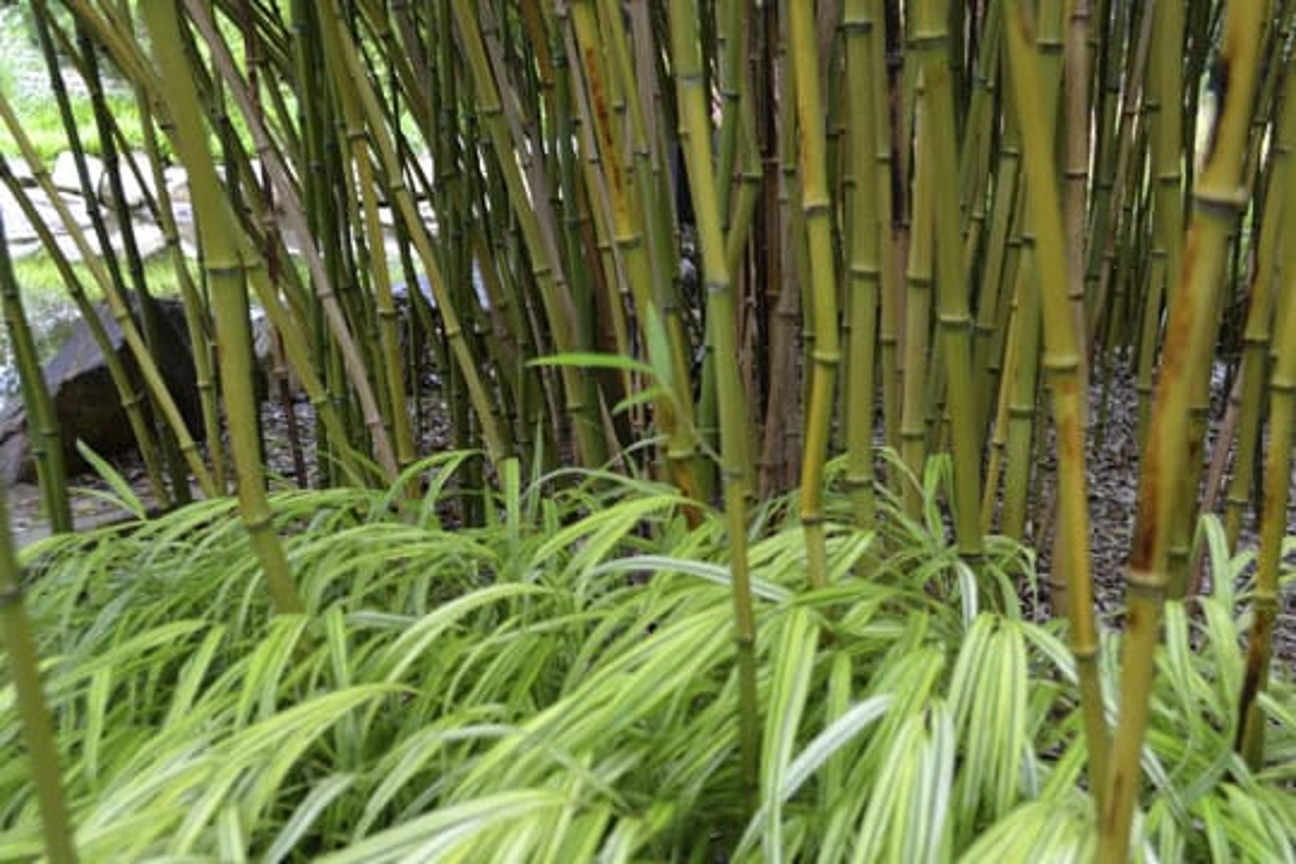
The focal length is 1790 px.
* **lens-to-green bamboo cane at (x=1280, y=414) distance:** 1.86 metres
